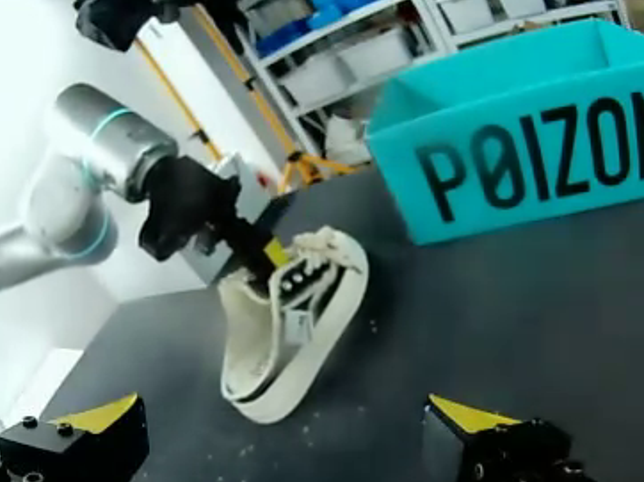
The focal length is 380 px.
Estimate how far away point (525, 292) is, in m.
0.304
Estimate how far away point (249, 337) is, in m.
0.396
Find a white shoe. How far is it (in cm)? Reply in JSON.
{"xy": [281, 335], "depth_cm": 36.2}
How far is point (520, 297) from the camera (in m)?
0.304
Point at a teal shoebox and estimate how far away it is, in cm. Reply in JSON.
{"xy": [566, 118], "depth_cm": 26.7}
